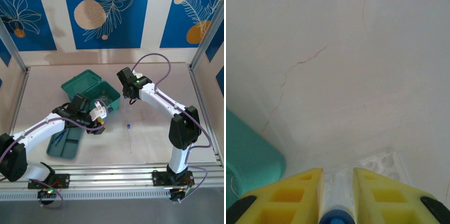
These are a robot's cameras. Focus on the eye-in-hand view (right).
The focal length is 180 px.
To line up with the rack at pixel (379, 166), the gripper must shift right.
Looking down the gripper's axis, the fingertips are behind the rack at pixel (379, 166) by 11.4 centimeters.
